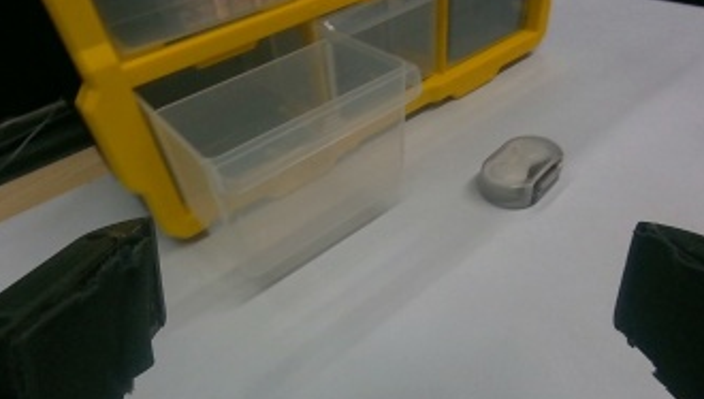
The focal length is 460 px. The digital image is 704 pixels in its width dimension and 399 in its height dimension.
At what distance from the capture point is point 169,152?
0.790ft

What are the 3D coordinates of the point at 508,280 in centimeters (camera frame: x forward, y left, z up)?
(25.9, -8.8, -4.6)

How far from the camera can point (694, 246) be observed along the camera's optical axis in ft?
0.24

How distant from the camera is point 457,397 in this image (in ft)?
0.69

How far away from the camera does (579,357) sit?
8.69 inches

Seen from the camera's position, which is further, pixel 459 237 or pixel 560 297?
pixel 459 237

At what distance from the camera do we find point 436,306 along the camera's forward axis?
0.824 ft

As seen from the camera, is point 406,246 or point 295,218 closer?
point 295,218

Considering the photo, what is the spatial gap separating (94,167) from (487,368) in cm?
37.2

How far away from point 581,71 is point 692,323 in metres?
0.42

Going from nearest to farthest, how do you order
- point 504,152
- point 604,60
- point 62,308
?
point 62,308
point 504,152
point 604,60

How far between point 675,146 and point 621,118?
4.6 cm

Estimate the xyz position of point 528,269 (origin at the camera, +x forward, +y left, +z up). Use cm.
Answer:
(26.4, -10.0, -4.0)

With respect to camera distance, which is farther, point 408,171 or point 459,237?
point 408,171

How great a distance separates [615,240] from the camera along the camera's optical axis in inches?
10.77

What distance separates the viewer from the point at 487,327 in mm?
238

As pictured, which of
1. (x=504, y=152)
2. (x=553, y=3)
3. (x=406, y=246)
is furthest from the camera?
(x=553, y=3)

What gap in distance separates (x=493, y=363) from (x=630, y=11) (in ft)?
1.56

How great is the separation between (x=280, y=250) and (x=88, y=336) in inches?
7.42

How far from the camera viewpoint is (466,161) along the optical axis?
1.135 feet

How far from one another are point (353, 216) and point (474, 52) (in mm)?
222

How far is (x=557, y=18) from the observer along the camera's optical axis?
0.53 m

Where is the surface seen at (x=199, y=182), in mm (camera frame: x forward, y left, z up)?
(220, 73, 8)
